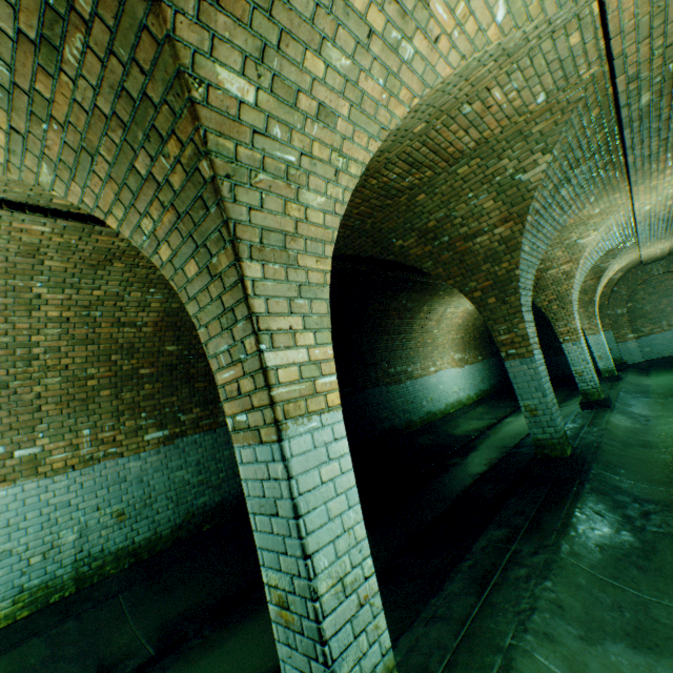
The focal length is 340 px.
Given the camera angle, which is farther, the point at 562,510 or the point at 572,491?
the point at 572,491

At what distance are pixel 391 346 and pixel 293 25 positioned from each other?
9960 millimetres

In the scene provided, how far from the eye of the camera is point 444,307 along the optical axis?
12.7 m

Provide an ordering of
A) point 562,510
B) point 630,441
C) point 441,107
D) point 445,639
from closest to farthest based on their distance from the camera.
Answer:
point 445,639 → point 441,107 → point 562,510 → point 630,441

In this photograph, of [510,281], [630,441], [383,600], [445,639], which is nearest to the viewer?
[445,639]

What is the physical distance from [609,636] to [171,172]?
421cm

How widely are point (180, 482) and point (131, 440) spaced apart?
3.61 ft

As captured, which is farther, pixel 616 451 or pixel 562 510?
pixel 616 451

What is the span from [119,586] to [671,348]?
2102 cm

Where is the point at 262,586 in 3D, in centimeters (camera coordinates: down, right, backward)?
(361, -107, -487)

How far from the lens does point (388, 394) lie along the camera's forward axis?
35.1 ft

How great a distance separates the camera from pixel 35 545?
4.43 metres

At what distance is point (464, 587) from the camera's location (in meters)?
3.07

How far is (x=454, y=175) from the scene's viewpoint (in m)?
4.37

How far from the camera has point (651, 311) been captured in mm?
15453

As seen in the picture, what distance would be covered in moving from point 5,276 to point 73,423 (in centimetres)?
225

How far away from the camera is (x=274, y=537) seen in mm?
1751

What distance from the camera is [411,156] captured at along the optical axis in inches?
152

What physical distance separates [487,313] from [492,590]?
3.97 m

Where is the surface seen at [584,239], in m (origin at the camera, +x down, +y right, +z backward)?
(-2.30, 5.85, -7.95)

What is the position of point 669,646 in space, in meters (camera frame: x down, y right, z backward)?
(2.19, 2.35, -2.38)

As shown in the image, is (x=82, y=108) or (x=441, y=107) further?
(x=441, y=107)

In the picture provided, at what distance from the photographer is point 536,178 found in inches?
171
